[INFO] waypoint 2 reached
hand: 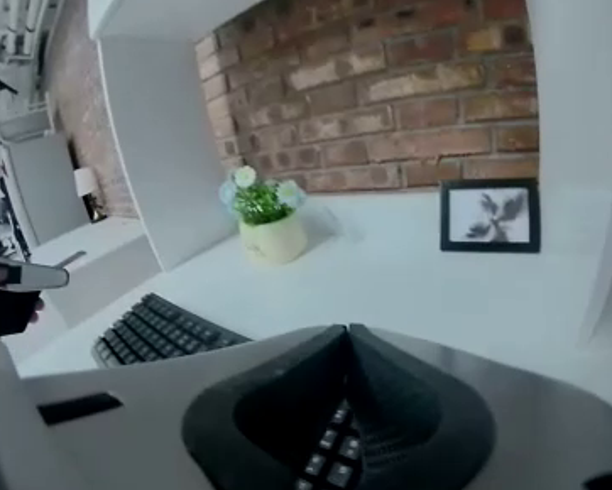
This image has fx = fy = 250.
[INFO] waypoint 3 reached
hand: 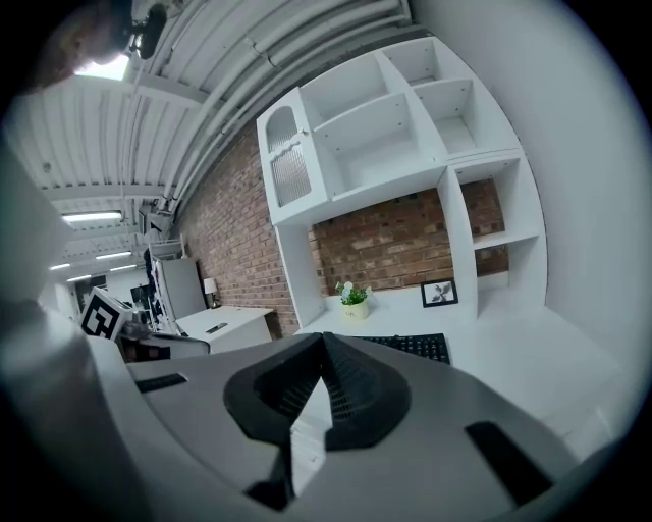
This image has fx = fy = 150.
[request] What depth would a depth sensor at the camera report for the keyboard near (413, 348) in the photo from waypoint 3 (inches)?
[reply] 13 inches.
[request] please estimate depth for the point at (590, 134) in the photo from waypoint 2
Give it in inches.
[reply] 5 inches.
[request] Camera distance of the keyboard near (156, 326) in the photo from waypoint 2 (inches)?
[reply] 13 inches.
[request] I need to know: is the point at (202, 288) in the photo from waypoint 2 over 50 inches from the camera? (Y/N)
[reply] N.
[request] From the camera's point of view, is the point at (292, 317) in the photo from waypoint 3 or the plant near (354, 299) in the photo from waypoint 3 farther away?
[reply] The point at (292, 317) in the photo from waypoint 3.
